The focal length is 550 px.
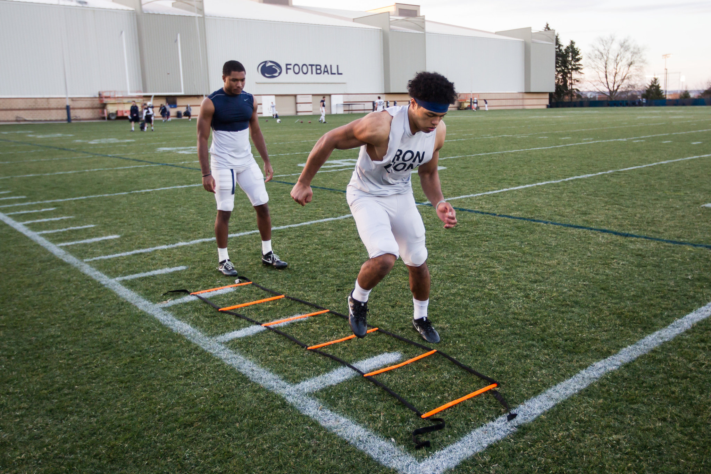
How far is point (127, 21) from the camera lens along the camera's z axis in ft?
132

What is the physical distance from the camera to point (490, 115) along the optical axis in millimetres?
41812

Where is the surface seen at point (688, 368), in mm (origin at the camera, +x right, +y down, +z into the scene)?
(1930, 765, 3186)

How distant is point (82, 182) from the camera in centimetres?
1082

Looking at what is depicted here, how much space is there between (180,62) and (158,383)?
42759 millimetres

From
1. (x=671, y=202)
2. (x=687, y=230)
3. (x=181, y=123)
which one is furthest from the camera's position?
(x=181, y=123)

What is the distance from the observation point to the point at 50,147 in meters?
18.8

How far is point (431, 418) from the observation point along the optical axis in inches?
109

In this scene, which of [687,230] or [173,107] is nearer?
[687,230]

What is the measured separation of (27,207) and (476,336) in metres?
7.67

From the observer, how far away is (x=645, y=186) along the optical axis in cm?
895

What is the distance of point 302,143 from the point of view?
63.5 ft

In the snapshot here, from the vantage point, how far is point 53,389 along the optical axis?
312cm

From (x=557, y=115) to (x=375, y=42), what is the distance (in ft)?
69.7

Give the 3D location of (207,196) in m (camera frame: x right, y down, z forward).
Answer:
(-2.50, -0.69, 9.27)

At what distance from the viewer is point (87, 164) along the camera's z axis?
13.9 meters

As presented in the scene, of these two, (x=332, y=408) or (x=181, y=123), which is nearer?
(x=332, y=408)

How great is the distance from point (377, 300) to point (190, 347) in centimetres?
152

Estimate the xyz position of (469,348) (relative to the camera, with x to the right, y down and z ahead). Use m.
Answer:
(0.74, 0.72, 3.54)

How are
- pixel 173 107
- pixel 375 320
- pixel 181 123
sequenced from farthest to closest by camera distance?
pixel 173 107 > pixel 181 123 > pixel 375 320

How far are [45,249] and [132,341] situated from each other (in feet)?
10.2

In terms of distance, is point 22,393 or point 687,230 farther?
point 687,230

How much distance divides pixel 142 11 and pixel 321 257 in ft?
135
